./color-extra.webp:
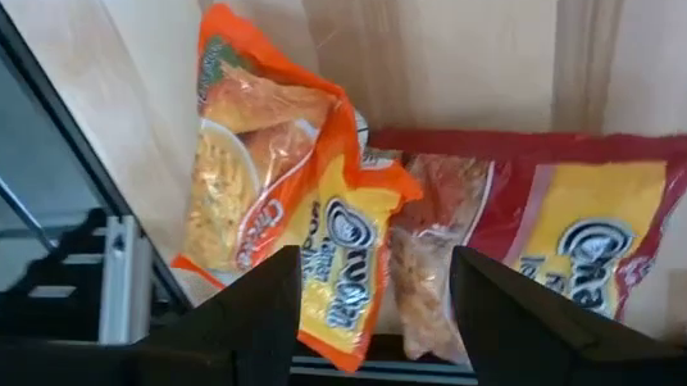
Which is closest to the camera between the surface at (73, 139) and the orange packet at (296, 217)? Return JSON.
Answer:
{"answer": "orange packet at (296, 217)"}
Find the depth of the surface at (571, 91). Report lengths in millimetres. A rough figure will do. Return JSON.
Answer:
{"answer_mm": 157}
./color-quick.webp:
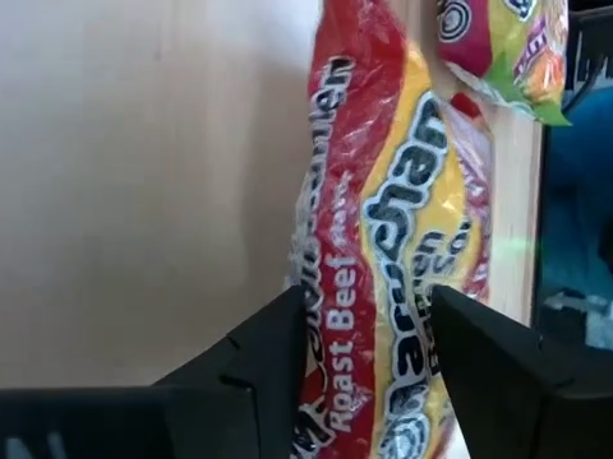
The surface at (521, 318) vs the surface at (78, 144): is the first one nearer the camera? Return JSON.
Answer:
{"answer": false}
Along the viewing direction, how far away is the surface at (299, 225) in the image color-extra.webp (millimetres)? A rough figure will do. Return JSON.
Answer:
{"answer_mm": 160}
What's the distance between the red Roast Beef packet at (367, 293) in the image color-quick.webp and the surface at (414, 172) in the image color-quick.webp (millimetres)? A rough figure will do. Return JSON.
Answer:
{"answer_mm": 29}
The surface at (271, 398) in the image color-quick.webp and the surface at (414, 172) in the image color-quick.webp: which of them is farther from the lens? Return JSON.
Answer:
{"answer": "surface at (414, 172) in the image color-quick.webp"}
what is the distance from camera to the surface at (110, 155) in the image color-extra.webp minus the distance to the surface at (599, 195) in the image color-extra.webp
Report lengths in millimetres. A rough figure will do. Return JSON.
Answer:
{"answer_mm": 89}
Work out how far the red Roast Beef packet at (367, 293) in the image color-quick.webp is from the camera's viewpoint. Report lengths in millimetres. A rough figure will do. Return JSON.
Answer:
{"answer_mm": 86}
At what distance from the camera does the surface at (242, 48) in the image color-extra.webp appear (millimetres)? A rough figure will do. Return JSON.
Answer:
{"answer_mm": 148}
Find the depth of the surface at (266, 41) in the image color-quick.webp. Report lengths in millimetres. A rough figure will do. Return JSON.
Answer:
{"answer_mm": 119}
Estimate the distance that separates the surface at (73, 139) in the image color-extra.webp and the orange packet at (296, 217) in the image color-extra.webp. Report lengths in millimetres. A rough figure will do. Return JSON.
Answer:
{"answer_mm": 150}
